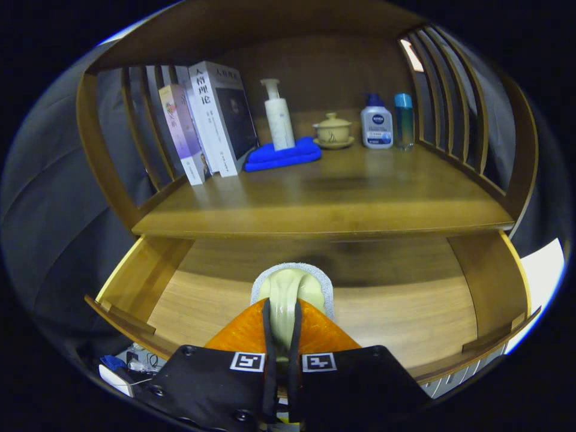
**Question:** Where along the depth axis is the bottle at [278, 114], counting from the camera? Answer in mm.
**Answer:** 317

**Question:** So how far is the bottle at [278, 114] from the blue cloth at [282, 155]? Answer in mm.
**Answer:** 98

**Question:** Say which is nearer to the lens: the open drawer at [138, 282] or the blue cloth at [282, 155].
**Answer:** open drawer

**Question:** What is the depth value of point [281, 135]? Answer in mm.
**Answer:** 340

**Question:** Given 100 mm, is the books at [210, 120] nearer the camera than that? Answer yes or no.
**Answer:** No.

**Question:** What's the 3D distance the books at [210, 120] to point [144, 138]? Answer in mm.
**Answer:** 127

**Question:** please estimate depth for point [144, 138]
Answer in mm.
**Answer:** 251

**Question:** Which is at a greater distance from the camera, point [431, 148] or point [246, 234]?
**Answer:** point [431, 148]

